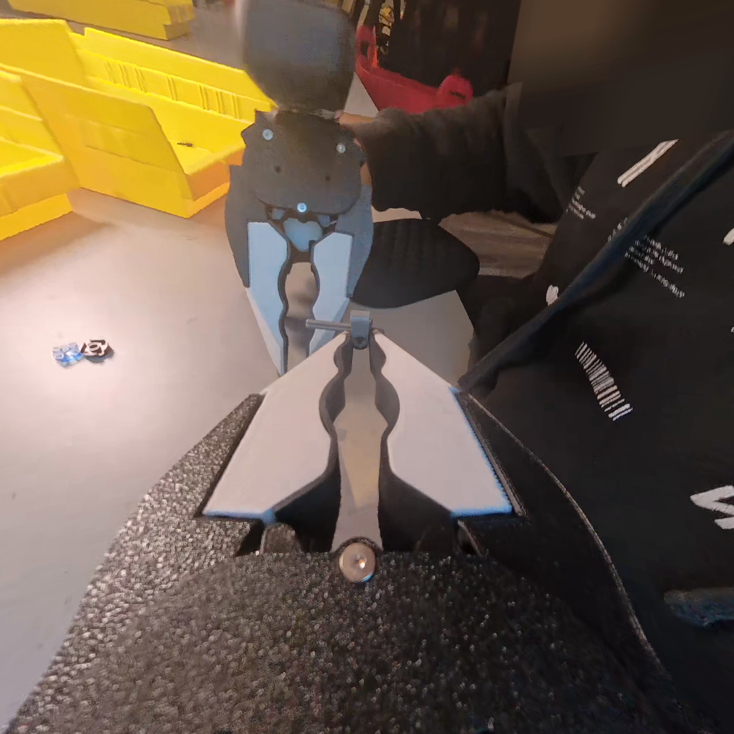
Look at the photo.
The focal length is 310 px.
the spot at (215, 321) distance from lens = 25 cm
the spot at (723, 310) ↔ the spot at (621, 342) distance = 3 cm
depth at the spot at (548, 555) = 6 cm
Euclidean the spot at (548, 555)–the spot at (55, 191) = 43 cm
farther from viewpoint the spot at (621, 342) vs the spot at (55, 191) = the spot at (55, 191)
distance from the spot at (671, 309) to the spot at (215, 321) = 28 cm
